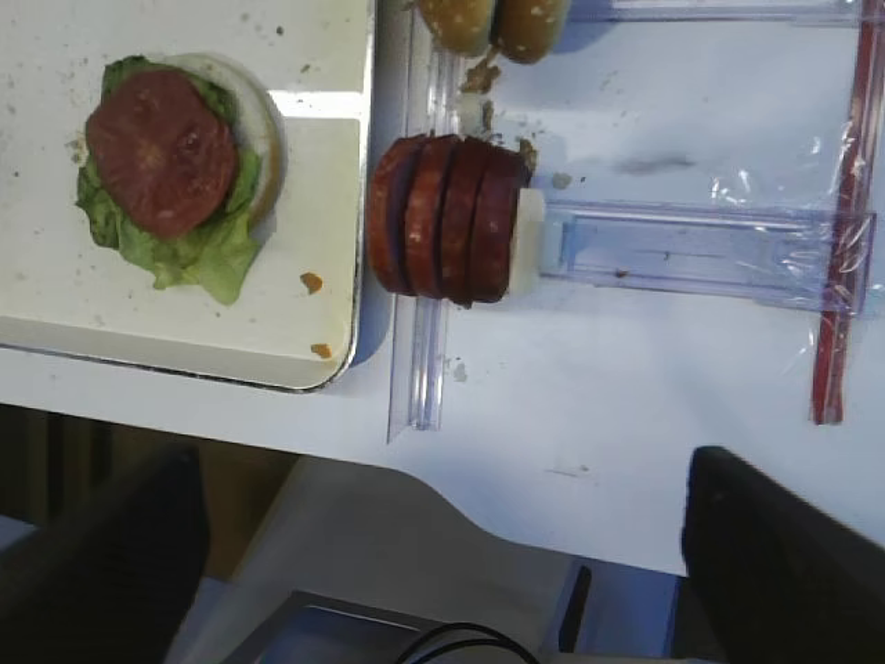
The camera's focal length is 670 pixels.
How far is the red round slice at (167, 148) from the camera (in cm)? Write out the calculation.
Real span ≈ 5.9 cm
Opposite edges: (112, 195), (210, 112)
Apparent span = sqrt((210 - 112)^2 + (195 - 112)^2) = 128 px
Depth = focal length * real span / apparent span = 670 * 5.9 / 128 = 30.9 cm
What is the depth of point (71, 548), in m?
0.083
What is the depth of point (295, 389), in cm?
30.4
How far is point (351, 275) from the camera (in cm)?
31.7
